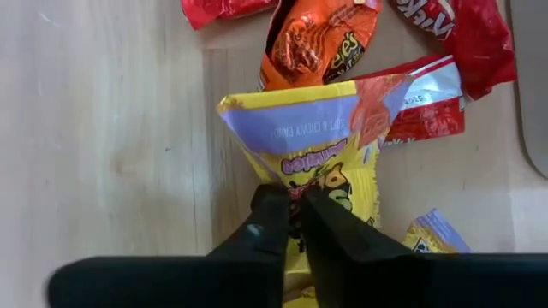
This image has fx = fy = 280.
### Depth to the spot at pixel (318, 106), please. [cm] A rough figure will do. Number only.
8

### what is distance of the spot at pixel (330, 174) to the camera
[cm] A rough figure will do. Number only.
9

### Straight-line distance, the spot at pixel (201, 121) to the spot at pixel (30, 278) in cm? A rough figure will do. Number only.
9

### Say whether the spot at pixel (30, 278) is located less than 5 cm from the camera that shot this.
No.

### Depth estimate for the spot at pixel (407, 17), please. [cm] A rough figure will do. Number only.
12

### I want to know how far the spot at pixel (201, 121) is from the camera. [cm] A rough figure will do. Number only.
11

### Find the depth of the spot at pixel (464, 58). [cm] A rough figure will do. Number only.
11

